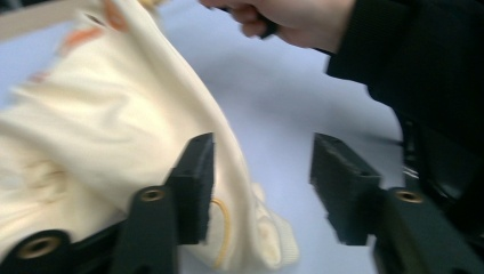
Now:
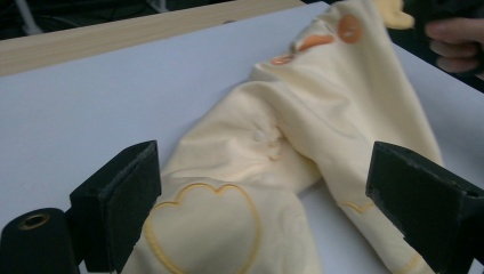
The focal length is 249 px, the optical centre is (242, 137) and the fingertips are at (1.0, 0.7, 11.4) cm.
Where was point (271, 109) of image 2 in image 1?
[23, 142]
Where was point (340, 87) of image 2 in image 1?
[119, 84]
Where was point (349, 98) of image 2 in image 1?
[129, 95]
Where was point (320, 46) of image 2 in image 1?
[86, 43]
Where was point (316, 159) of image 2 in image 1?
[87, 182]
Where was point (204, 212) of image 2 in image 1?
out of view
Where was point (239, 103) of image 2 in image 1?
out of view
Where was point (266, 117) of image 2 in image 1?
[14, 155]
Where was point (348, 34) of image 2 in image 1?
[118, 21]
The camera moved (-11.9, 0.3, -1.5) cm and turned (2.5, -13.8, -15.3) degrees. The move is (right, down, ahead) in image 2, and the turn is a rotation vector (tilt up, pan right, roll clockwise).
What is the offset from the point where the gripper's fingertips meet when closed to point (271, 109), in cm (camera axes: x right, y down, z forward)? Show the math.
Match in image 1: (23, 142)
Lens distortion: small
With the camera's turn undone = (23, 142) rotated by (-2.5, 13.8, 15.3) degrees = (116, 109)
Shift in x = 116 - 271 = -155 px
Pixels from centre = 116 - 242 = -126 px
Depth = (focal length × move right - pixels from centre × move ahead) / shift = (249 × (-11.9) - (-126) × (-1.5)) / (-155) = (-2963.1 - 189) / (-155) = -3152.1 / (-155) = 20.3 cm
Right of the camera = (x - centre x) × depth / focal length = (271 - 242) × 20.3 / 249 = 2.4 cm
Down from the camera = (y - centre y) × depth / focal length = (109 - 137) × 20.3 / 249 = -2.3 cm
Offset = (right, down, depth) - fingertips = (2.4, -2.3, 20.3) - (1.0, 0.7, 11.4) = (1.4, -3.0, 8.9) cm
Between the fingers? no
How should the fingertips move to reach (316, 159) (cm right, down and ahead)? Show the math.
Match in image 1: (87, 182)
Lens distortion: small
With the camera's turn undone = (87, 182) rotated by (-2.5, 13.8, 15.3) degrees = (153, 157)
Shift in x = 153 - 316 = -163 px
Pixels from centre = 153 - 242 = -89 px
Depth = (focal length × move right - pixels from centre × move ahead) / shift = (249 × (-11.9) - (-89) × (-1.5)) / (-163) = (-2963.1 - 133.5) / (-163) = -3096.6 / (-163) = 19.0 cm
Right of the camera = (x - centre x) × depth / focal length = (316 - 242) × 19.0 / 249 = 5.6 cm
Down from the camera = (y - centre y) × depth / focal length = (159 - 137) × 19.0 / 249 = 1.7 cm
Offset = (right, down, depth) - fingertips = (5.6, 1.7, 19.0) - (1.0, 0.7, 11.4) = (4.6, 1.0, 7.6) cm
Between the fingers? no
